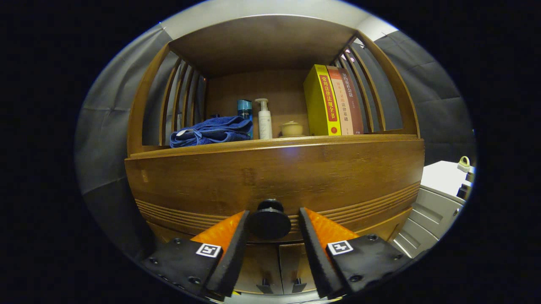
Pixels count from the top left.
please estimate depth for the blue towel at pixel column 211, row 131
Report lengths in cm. roughly 25.4 cm
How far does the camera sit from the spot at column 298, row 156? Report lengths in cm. roughly 13.9 cm
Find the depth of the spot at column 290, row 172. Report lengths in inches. roughly 5.5 in
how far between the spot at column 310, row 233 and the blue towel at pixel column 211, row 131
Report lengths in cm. roughly 25.9 cm
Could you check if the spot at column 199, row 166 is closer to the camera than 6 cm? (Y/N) N
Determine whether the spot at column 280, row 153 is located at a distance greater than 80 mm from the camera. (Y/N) Y
